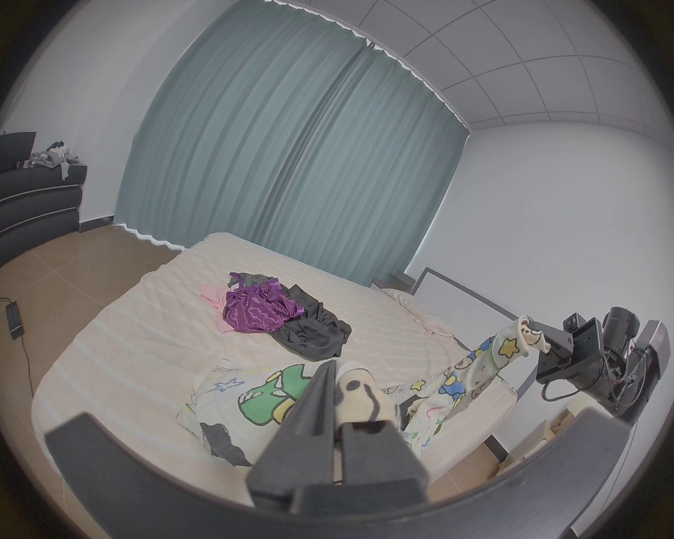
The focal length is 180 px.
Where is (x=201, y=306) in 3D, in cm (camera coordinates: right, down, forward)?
(-40.6, 11.3, 46.8)

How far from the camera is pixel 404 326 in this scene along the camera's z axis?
3.794 feet

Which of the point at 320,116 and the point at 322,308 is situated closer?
the point at 322,308

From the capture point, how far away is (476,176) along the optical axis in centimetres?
162.3

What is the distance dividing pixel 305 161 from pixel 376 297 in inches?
53.52

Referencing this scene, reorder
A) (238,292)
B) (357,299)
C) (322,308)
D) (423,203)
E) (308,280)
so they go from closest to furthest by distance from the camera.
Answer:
(238,292) < (322,308) < (308,280) < (357,299) < (423,203)

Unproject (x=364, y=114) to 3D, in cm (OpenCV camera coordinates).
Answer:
(27.3, -151.0, 142.9)

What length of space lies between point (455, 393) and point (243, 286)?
655 millimetres

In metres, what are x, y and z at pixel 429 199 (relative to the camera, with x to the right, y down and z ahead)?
(1.124, -0.847, 1.974)

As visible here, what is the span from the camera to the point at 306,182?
1.538 metres

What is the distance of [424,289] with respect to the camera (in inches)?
72.62

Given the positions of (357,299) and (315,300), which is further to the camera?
(357,299)

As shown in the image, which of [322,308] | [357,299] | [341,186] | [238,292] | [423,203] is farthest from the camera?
[423,203]

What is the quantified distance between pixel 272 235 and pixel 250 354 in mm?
1371

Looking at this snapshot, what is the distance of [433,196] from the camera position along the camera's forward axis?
197.2 cm

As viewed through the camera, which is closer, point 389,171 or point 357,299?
point 357,299

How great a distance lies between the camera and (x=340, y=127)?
142.8 cm

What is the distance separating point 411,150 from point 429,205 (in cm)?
68.5

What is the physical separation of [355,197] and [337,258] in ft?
2.124

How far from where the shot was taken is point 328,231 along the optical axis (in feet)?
5.792

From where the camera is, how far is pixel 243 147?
50.71 inches

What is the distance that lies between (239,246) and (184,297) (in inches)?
27.96

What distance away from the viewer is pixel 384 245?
2.015 m
